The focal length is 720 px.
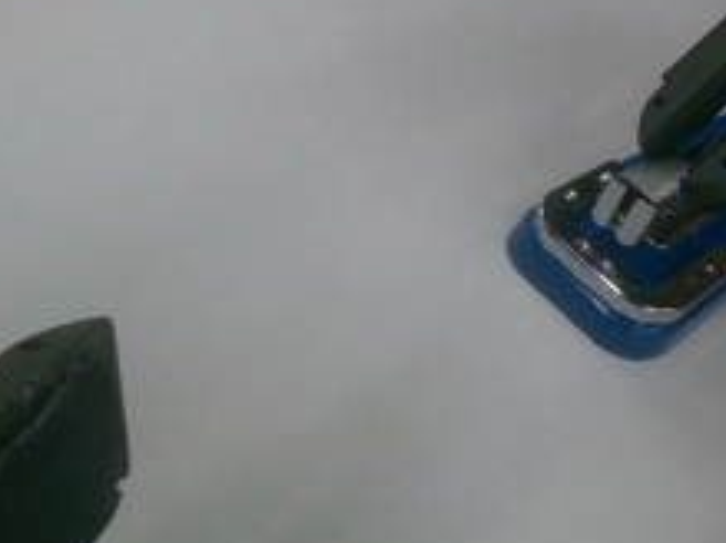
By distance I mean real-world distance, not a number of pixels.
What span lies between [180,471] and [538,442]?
88mm

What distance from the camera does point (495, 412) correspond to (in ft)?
0.609

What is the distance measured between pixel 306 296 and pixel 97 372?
0.119 m

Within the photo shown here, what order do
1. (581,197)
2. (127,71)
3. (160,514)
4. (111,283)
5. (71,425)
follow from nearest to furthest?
(71,425) < (160,514) < (111,283) < (581,197) < (127,71)

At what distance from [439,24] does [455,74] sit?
35 millimetres

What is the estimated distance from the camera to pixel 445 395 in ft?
0.612

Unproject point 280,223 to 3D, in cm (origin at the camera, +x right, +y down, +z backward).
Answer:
(-2.5, -1.4, -21.9)

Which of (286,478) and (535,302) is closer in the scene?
(286,478)

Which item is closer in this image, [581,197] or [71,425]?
[71,425]

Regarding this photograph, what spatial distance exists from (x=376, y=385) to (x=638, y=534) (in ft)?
0.239

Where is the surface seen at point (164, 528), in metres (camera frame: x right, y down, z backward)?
(-0.043, 0.056, -0.154)

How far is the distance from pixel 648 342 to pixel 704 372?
0.021 meters

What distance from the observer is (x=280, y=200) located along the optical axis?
22.5cm

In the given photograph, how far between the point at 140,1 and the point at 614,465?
9.41 inches

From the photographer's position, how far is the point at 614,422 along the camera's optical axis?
18.9 cm

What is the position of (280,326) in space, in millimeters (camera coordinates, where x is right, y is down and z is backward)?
(-22, 15, -194)

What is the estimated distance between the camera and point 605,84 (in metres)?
0.296

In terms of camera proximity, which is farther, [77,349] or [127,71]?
[127,71]

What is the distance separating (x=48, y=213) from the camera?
20.8 centimetres

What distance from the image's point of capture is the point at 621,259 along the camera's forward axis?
20.2 cm

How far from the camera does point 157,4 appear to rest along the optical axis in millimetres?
284

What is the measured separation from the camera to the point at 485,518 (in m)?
0.166

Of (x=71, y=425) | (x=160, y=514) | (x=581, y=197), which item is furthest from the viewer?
(x=581, y=197)
